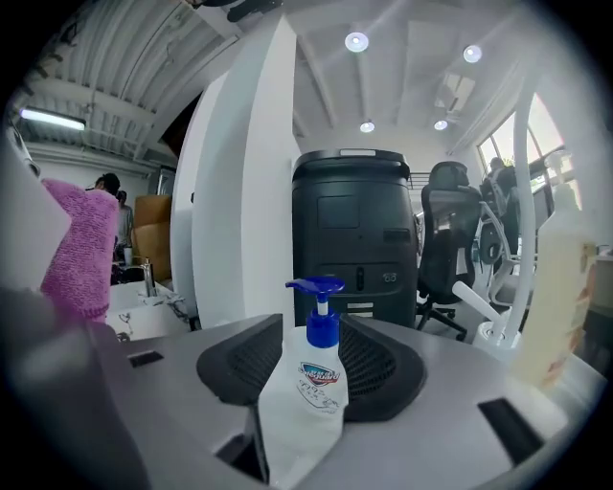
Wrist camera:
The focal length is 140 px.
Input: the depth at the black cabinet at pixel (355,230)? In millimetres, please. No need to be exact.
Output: 514 millimetres
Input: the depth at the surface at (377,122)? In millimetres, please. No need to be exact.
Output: 4254 millimetres
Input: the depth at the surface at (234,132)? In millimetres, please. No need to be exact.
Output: 297 millimetres
